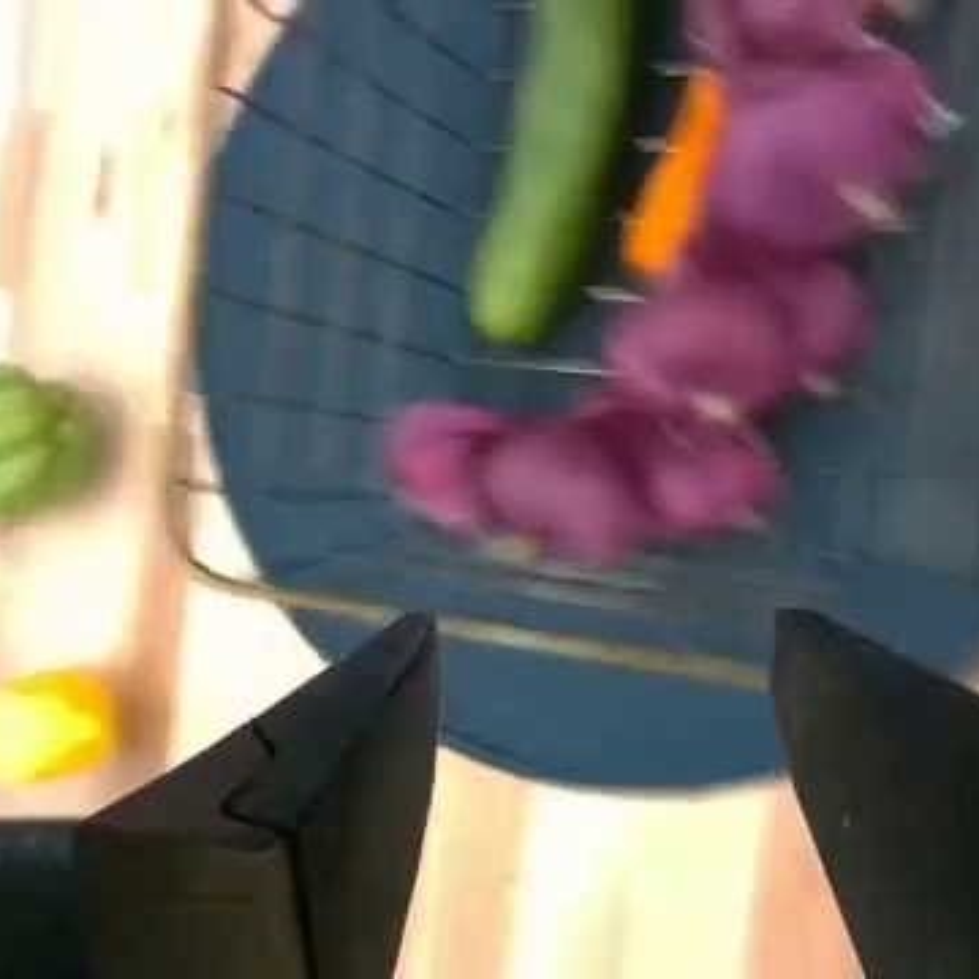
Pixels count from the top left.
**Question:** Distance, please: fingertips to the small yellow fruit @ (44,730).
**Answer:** 35.2cm

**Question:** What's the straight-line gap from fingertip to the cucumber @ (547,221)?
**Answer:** 22.3cm

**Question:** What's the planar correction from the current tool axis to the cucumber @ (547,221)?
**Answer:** 0.2cm left; 4.1cm up

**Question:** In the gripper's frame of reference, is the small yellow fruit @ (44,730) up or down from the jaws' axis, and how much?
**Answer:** 16.7cm down

